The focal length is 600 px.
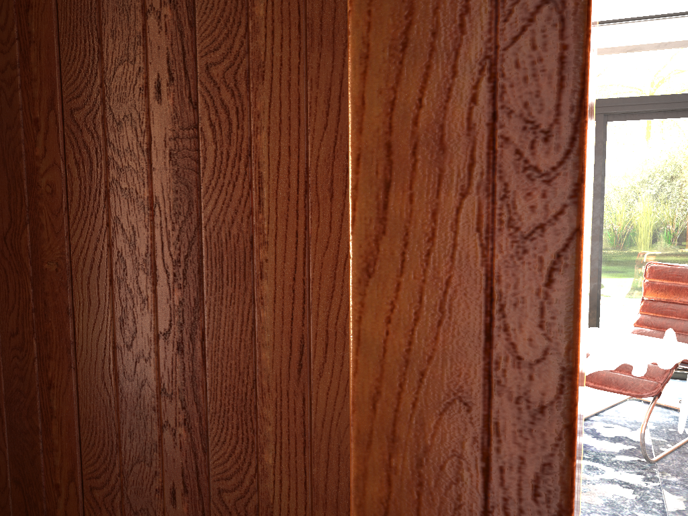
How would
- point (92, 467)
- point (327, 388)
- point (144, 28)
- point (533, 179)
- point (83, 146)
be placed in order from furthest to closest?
point (92, 467)
point (83, 146)
point (144, 28)
point (327, 388)
point (533, 179)

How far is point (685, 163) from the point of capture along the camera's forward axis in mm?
4216

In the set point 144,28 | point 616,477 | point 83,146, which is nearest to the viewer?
point 144,28

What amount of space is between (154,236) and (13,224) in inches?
16.1

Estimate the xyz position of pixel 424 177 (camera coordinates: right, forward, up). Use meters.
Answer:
(0.05, 0.39, 0.05)

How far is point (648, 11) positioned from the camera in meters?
4.06

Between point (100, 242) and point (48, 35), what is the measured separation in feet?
1.51

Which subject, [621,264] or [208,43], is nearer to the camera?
[208,43]

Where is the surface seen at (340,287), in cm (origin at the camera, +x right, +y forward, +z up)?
(-1, 107, -5)

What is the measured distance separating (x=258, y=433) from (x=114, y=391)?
37 centimetres

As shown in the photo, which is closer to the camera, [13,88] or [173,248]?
[173,248]

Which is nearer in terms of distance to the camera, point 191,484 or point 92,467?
point 191,484

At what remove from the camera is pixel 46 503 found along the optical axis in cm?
143

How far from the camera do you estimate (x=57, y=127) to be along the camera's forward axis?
130 cm

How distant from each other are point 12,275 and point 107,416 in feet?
1.34

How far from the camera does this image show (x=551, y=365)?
14.6 inches

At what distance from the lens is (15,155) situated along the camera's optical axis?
4.46 ft

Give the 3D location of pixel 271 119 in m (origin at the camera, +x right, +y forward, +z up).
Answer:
(-0.13, 1.10, 0.25)

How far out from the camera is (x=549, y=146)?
36 centimetres

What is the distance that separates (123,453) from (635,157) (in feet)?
13.6

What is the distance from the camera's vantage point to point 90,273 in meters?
1.30

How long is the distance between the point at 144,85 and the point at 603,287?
4104mm

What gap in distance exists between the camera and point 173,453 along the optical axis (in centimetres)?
126
